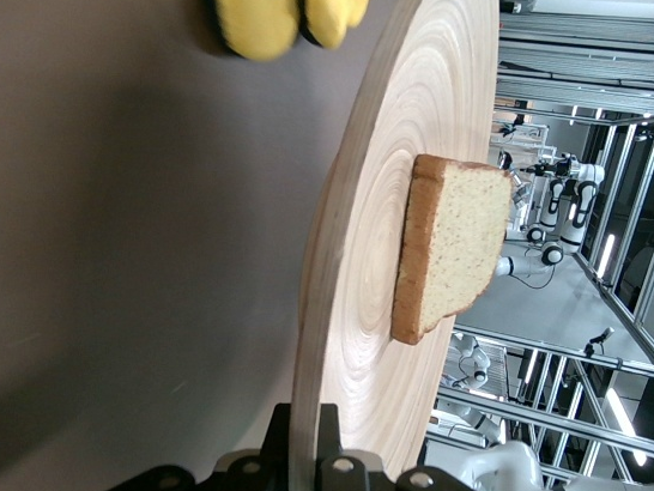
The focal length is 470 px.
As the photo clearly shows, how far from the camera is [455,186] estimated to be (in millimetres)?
235

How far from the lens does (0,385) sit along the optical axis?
6.07 inches

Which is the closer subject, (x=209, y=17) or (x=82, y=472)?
(x=82, y=472)

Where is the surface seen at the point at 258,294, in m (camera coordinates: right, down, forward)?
(-0.051, 0.036, 0.344)

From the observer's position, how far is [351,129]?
118 millimetres

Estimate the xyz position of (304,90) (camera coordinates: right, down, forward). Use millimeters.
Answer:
(-17, -117, 353)

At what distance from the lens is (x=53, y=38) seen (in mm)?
150

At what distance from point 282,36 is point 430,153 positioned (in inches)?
4.27

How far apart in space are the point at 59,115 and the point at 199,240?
0.108 meters

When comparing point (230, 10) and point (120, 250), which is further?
point (230, 10)

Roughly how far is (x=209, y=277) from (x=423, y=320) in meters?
0.125

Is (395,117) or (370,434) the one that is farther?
(370,434)

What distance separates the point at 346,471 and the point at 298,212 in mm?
292

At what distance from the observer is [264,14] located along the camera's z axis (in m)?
0.239

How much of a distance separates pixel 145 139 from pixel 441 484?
0.562 ft

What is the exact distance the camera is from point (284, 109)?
0.326 metres

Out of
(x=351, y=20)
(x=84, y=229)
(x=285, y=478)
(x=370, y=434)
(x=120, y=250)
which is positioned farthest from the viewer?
(x=351, y=20)

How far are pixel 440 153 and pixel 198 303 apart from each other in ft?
0.521

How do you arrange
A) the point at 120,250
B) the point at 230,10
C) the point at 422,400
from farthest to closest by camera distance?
the point at 422,400 → the point at 230,10 → the point at 120,250

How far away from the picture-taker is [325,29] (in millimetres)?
297

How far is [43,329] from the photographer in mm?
167

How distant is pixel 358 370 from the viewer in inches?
8.51

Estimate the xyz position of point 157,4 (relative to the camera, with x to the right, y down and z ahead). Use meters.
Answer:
(-0.068, -0.098, 0.190)
